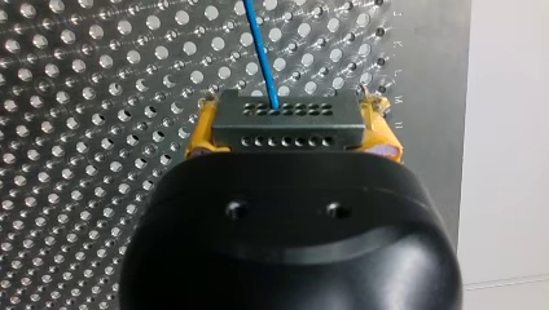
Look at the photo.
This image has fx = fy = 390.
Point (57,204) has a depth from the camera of 326 mm.
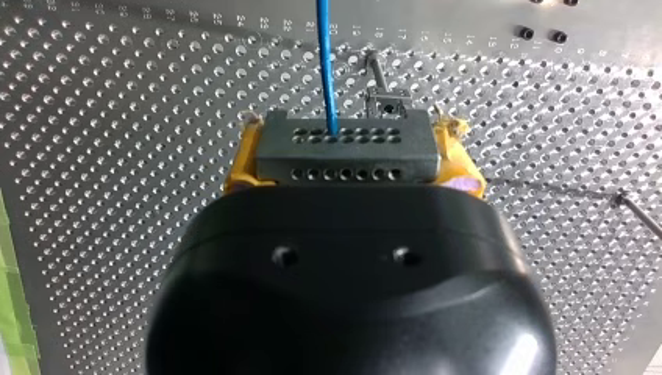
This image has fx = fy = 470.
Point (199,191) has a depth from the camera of 491 mm.
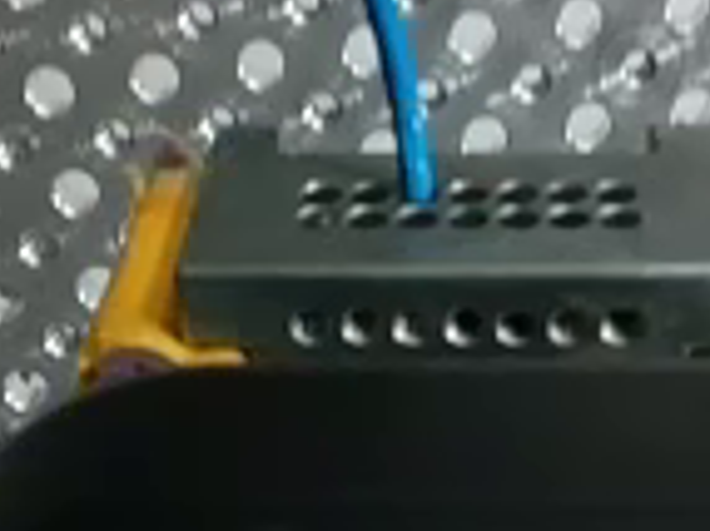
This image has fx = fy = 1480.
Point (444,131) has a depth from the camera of 289 mm.
